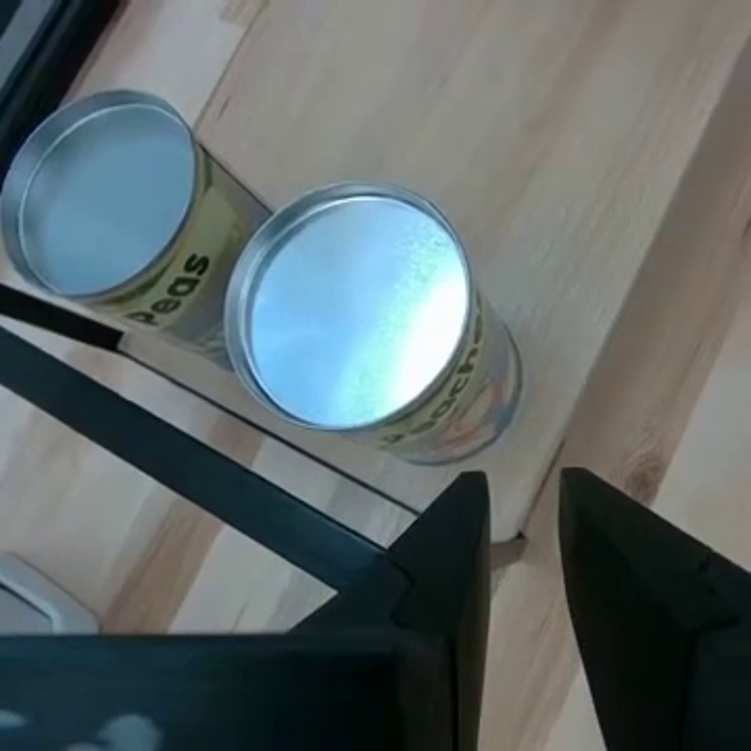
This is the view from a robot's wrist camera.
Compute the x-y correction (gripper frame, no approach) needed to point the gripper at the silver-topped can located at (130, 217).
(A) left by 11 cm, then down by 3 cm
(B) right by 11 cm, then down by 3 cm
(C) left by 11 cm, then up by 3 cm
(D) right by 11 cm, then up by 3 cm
C
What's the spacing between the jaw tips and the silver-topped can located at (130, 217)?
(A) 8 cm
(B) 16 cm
B
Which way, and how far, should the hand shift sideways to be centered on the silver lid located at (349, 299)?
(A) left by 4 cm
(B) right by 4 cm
A
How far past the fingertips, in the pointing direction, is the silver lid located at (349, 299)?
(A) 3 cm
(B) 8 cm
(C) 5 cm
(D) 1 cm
B
